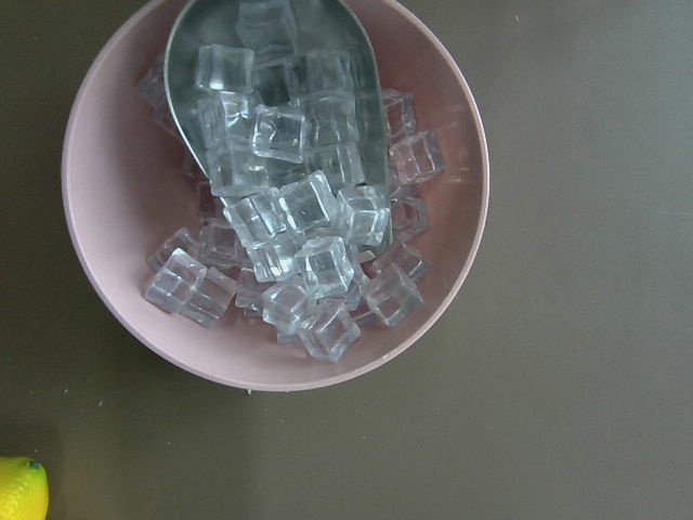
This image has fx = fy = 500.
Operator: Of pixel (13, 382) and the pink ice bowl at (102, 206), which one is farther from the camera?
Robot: Pixel (13, 382).
